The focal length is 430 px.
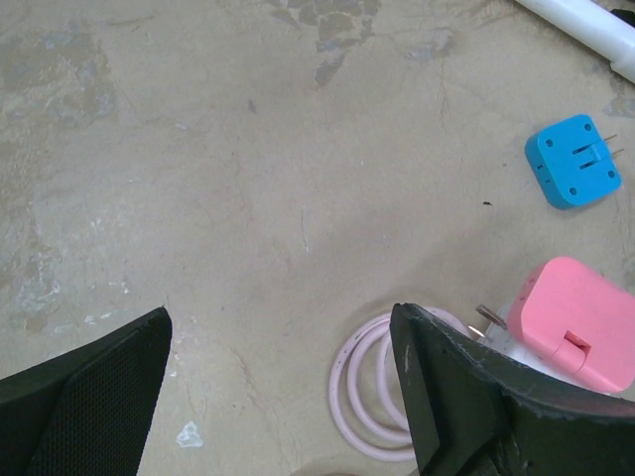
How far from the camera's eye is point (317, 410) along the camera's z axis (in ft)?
0.946

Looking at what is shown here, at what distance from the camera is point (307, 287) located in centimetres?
30.0

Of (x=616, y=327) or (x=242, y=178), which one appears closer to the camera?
(x=616, y=327)

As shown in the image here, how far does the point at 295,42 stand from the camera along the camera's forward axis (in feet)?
1.069

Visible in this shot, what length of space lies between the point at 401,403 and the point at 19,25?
38.4 centimetres

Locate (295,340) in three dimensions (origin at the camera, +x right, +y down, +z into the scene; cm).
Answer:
(-1.6, 7.1, 29.3)

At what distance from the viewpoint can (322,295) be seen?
0.985 ft

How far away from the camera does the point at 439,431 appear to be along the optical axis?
0.103 meters

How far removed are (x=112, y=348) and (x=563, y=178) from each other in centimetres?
32.4

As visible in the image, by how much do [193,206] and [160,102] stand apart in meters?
0.081

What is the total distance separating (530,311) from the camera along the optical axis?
8.91 inches

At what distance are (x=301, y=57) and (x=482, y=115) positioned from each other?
0.148 m

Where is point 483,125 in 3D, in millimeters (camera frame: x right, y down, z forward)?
(129, -88, 334)

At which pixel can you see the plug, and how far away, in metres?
[580,325], 0.225 metres

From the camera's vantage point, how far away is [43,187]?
0.288 meters

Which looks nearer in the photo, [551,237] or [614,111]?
[551,237]

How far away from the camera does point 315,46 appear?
0.327 m

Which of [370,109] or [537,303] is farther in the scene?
[370,109]
